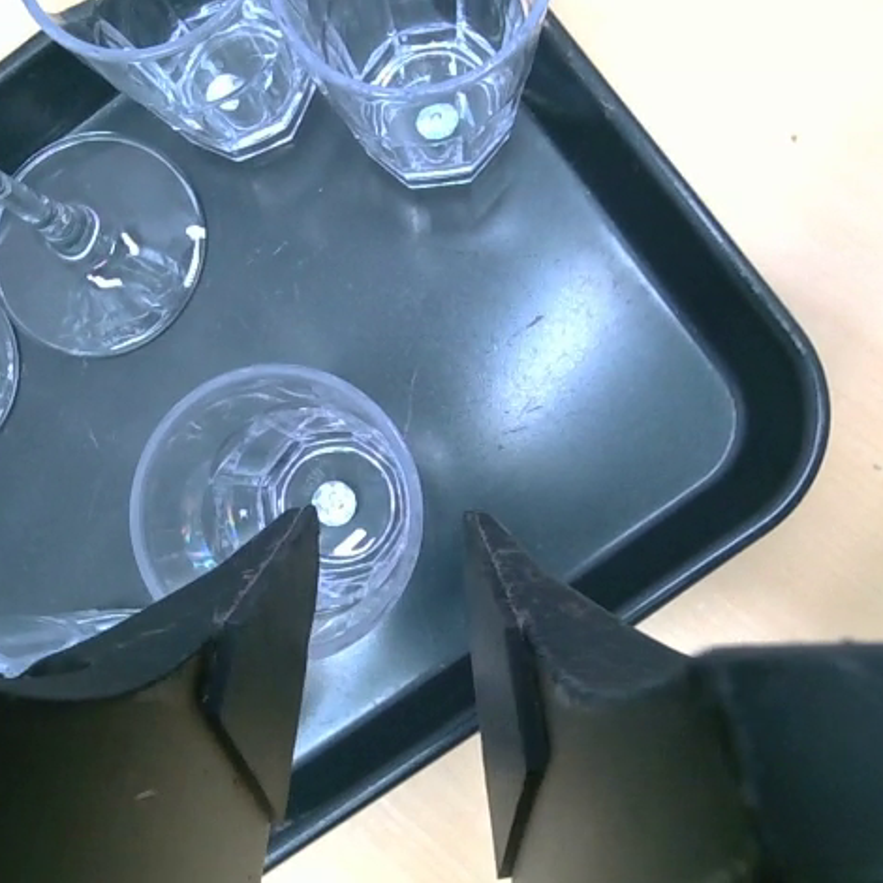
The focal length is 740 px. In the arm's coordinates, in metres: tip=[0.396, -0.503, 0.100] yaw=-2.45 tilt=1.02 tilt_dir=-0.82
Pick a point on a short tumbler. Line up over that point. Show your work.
Short tumbler: at (421, 64)
Going straight down, the gripper lands at: (423, 526)
Error right in the image ≈ 0.003 m
Error up in the image ≈ 0.139 m
Image right, in the arm's axes = (cos(yaw), sin(yaw)) = (cos(-2.45), sin(-2.45)) = (-0.770, -0.638)
Image up, in the arm's axes = (-sin(yaw), cos(yaw)) = (0.638, -0.770)
Move = error right · image right + error up · image up = 0.003 · (-0.770, -0.638) + 0.139 · (0.638, -0.770) = (0.086, -0.109) m
Target = tip + move = (0.396, -0.503) + (0.086, -0.109) = (0.482, -0.612) m
Length of the move = √(0.086² + (-0.109)²) = 0.139 m
Lined up to begin with (within 0.02 m)? 0.139 ≥ 0.02, so no
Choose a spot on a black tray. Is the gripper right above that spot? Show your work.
Black tray: at (592, 376)
Going straight down, the gripper lands at: (423, 526)
Error right in the image ≈ 0.051 m
Error up in the image ≈ 0.043 m
Image right, in the arm's axes = (cos(yaw), sin(yaw)) = (cos(-2.45), sin(-2.45)) = (-0.770, -0.638)
Image up, in the arm's axes = (-sin(yaw), cos(yaw)) = (0.638, -0.770)
Move = error right · image right + error up · image up = 0.051 · (-0.770, -0.638) + 0.043 · (0.638, -0.770) = (-0.012, -0.066) m
Target = tip + move = (0.396, -0.503) + (-0.012, -0.066) = (0.384, -0.569) m
Length of the move = √((-0.012)² + (-0.066)²) = 0.067 m
Lined up (within 0.02 m)? 0.067 ≥ 0.02, so no
